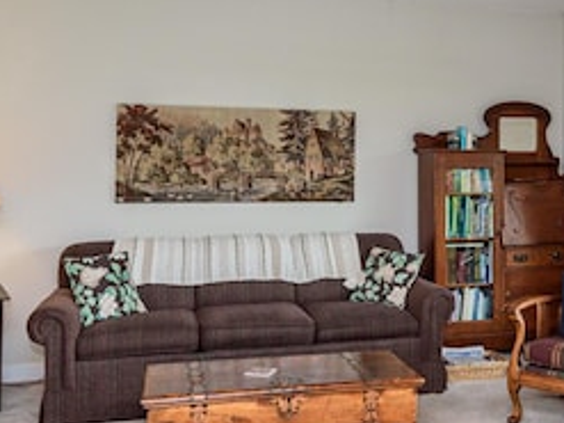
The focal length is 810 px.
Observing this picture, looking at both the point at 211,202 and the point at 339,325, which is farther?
the point at 211,202

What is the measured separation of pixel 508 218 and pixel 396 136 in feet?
3.24

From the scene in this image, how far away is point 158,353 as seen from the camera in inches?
173

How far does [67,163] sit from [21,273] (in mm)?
727

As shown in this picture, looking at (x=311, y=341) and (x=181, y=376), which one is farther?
(x=311, y=341)

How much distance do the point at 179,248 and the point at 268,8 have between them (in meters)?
1.72

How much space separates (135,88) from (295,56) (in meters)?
1.08

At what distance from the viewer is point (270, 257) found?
5288 millimetres

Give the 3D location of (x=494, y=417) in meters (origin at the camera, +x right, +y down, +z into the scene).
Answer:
(1.11, 1.07, 4.18)

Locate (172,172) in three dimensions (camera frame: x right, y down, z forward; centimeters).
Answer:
(-69, -26, 542)

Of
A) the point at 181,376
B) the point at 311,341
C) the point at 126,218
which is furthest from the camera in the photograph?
the point at 126,218

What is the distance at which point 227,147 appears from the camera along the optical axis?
547 cm

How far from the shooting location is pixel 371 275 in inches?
200

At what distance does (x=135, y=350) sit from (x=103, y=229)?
1.24 m

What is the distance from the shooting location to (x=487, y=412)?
14.0 ft

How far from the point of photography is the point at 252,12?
5.48 meters

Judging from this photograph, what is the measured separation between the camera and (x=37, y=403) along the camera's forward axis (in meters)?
4.76

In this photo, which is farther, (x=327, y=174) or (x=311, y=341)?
(x=327, y=174)

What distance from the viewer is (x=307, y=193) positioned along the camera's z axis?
18.4 feet

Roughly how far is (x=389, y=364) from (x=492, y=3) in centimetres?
292

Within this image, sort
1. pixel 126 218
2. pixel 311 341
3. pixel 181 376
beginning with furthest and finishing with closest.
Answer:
1. pixel 126 218
2. pixel 311 341
3. pixel 181 376

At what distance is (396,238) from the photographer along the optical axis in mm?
5498

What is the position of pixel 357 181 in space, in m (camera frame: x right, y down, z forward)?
(0.54, -0.21, 5.68)
